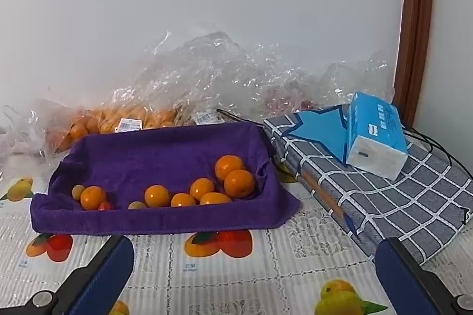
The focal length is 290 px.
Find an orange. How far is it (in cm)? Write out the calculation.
Location: (239, 183)
Edges: (223, 183), (255, 183)
Span in pixels = 255 - 223 = 32 px
Physical span: about 4.3 cm
Distance = focal length * physical span / span in pixels = 290 * 4.3 / 32 = 39.0 cm
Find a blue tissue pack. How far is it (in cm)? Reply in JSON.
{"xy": [377, 148], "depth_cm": 39.7}
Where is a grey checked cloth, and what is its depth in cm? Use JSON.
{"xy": [421, 208], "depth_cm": 36.2}
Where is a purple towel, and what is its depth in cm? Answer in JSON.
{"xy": [123, 163], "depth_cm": 47.4}
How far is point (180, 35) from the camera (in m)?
0.568
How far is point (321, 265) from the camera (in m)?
0.315
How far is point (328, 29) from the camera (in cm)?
60.3
